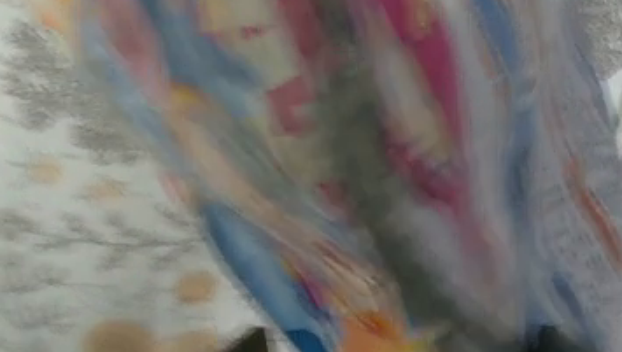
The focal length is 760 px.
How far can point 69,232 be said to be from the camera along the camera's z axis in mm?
393

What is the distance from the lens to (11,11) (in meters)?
0.360

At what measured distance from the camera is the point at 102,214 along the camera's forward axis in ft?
1.281

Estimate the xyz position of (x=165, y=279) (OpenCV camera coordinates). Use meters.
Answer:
(-0.074, 0.054, 0.403)

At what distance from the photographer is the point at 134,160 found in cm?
38.2

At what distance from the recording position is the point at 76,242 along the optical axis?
0.395 m

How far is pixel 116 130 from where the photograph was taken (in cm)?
37.6

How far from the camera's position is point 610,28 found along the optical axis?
372mm

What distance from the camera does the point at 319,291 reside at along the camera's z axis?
21.6 cm

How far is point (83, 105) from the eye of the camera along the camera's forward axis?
14.68 inches

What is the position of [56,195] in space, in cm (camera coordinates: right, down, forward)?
(-12.2, 1.0, 38.6)

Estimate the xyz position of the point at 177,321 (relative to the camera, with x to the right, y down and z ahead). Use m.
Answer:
(-0.070, 0.078, 0.412)
